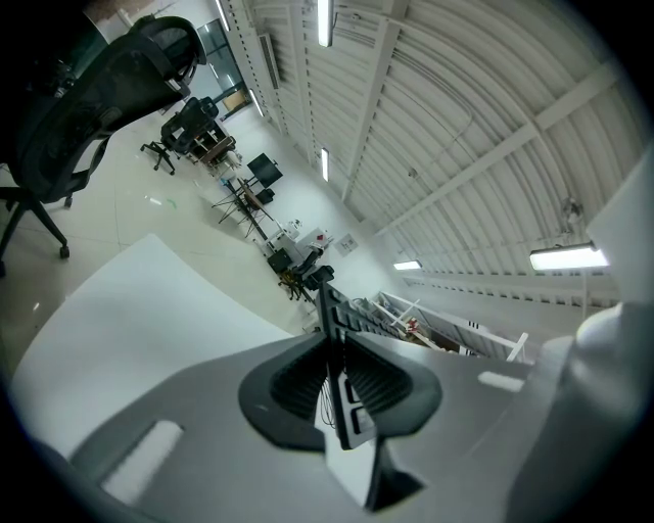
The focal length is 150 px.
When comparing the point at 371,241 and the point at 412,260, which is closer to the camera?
the point at 412,260

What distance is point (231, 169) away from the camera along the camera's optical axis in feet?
12.146

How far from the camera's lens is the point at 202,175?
2.679 meters

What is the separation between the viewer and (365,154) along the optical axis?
2.495m

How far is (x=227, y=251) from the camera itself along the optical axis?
1.989 m

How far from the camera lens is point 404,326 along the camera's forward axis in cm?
216.2

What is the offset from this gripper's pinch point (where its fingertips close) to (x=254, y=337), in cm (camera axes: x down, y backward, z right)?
(17.3, -27.6, -21.8)

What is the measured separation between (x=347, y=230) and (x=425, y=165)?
2.757 metres

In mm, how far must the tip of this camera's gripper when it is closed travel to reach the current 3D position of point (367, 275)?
4224

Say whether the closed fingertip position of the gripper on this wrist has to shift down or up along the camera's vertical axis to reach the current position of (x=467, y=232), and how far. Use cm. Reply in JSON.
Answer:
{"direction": "up", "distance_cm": 41.1}

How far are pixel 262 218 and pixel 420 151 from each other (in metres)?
4.078

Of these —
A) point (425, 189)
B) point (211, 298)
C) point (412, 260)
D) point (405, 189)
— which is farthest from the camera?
point (412, 260)

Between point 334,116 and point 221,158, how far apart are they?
3476 mm

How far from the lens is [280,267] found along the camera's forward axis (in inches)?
126.89

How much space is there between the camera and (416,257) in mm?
3396

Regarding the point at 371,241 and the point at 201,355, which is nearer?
the point at 201,355

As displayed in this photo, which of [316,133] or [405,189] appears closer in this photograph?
[405,189]

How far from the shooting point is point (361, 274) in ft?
13.654

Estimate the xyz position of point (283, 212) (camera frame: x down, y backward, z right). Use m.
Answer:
(-1.286, -4.222, -1.295)

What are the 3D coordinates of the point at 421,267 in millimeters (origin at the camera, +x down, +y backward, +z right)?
(176, -2699, 1764)

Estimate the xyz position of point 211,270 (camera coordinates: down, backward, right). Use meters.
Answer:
(0.133, -1.444, -1.283)

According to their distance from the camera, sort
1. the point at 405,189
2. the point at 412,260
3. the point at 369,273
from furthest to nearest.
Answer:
the point at 369,273 > the point at 412,260 > the point at 405,189

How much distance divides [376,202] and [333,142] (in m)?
1.669

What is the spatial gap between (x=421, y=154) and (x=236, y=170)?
4.878 m

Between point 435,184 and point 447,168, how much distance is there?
0.317 meters

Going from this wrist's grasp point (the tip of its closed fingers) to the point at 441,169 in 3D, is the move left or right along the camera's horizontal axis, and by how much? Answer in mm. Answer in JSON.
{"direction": "right", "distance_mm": 1363}

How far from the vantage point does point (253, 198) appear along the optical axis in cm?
248.6
